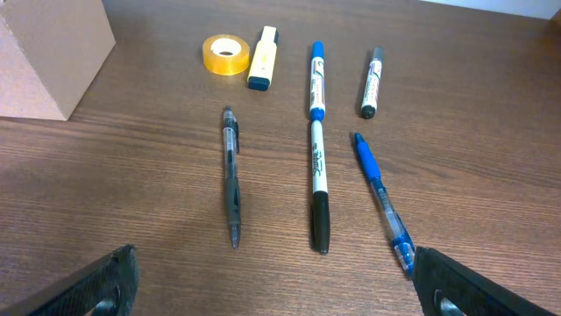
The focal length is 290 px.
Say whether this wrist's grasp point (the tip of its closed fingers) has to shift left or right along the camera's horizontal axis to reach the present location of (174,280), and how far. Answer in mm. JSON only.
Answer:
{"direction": "left", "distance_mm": 69}

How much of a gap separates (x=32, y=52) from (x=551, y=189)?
1.565 feet

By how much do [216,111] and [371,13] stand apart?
1.145ft

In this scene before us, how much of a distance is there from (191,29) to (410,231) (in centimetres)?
35.4

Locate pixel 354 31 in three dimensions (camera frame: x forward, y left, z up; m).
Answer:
(0.434, -0.117, 0.192)

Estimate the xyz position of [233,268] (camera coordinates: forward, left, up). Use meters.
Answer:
(0.199, 0.031, -0.078)

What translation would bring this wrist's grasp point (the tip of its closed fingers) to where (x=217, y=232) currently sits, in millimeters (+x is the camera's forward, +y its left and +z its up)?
(119, 45, -22)

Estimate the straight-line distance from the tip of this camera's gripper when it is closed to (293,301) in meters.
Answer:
0.115

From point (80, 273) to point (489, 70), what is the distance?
51.9cm

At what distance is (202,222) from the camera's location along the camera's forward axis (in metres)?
0.217

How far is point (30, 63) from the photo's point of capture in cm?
20.9

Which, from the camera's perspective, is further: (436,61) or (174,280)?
(436,61)

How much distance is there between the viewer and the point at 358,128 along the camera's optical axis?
302 millimetres

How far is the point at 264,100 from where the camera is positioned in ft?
1.018

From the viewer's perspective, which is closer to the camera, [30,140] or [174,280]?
[174,280]

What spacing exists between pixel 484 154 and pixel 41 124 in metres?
0.437

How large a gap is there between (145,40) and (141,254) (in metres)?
0.271

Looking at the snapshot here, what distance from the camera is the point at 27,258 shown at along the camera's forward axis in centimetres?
18.6

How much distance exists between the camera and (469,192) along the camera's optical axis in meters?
0.267

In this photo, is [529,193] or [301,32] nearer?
[529,193]

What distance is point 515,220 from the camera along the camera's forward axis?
0.833ft

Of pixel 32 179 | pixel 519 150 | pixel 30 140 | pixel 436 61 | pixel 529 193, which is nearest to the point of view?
pixel 32 179

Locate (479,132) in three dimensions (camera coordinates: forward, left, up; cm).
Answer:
(32.2, -23.1, 2.7)

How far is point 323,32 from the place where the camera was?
0.418 meters

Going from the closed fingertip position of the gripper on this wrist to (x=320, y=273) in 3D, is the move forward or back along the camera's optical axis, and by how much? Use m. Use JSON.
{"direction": "forward", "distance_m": 0.110}

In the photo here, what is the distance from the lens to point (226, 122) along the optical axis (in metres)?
0.274

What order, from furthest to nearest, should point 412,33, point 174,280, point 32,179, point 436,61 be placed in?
point 412,33 → point 436,61 → point 32,179 → point 174,280
